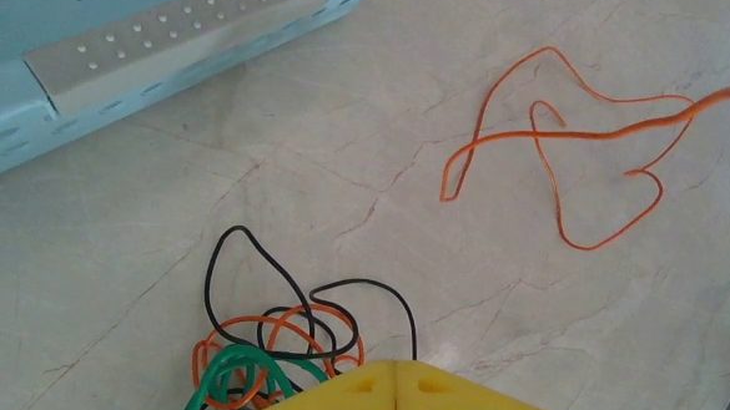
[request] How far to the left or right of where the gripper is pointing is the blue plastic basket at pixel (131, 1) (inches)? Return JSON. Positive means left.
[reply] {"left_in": 4.0}
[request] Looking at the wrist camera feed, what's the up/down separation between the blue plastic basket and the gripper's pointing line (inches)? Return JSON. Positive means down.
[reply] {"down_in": -2.4}
